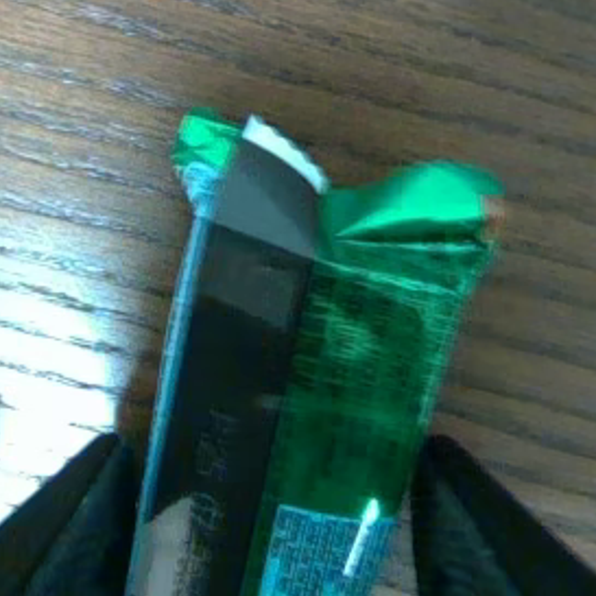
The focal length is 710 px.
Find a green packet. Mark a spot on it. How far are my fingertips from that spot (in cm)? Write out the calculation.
Where the fingertips would meet: at (261, 472), depth ≈ 9.5 cm
Green packet: at (332, 273), depth ≈ 7.1 cm
Forward = object depth − fingertip depth = 7.1 − 9.5 = -2.4 cm
Right of the fingertips ≈ 0.7 cm
Down from the fingertips ≈ -2.8 cm
Distance = √(forward² + right² + down²) = √((-2.4)² + 0.7² + (-2.8)²) = 3.8 cm
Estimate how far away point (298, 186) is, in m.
0.073
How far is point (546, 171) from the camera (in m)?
0.093
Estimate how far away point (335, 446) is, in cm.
7.3
